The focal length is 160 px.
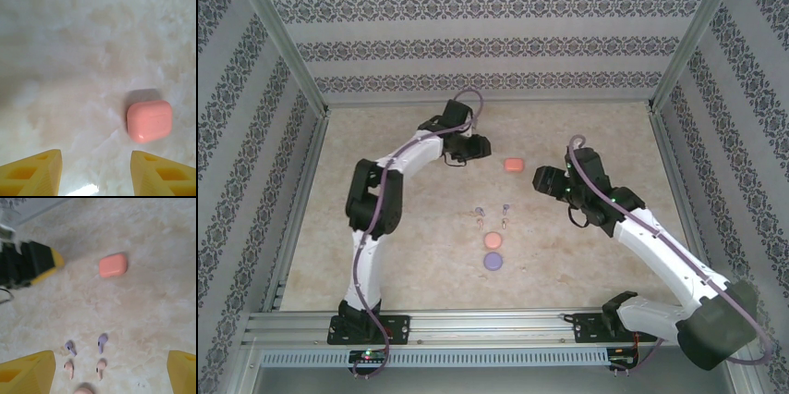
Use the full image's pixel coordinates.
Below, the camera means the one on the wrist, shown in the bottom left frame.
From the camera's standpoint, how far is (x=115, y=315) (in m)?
0.308

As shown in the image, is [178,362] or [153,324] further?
[153,324]

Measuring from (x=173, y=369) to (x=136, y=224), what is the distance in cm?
32.9

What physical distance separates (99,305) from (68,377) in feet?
0.511

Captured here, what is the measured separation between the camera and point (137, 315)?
0.942 feet

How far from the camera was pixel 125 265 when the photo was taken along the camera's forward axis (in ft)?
1.027

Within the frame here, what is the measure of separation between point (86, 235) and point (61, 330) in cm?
24.2

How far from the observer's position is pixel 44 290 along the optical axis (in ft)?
1.403

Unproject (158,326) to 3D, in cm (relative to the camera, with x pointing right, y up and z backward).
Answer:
(10.2, -5.1, -26.3)

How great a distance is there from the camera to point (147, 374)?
0.821 ft

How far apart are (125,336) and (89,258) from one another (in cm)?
19.8

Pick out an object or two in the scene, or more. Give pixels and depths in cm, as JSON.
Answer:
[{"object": "earbuds", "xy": [102, 343], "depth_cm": 29.7}]

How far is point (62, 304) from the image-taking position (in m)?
0.384

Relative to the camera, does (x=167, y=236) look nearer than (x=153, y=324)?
No

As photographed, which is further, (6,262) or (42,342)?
(42,342)

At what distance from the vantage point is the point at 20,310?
17.87 inches

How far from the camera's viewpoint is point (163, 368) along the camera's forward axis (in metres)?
0.242

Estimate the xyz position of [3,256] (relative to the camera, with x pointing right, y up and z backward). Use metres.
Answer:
(-0.143, 0.060, -0.254)
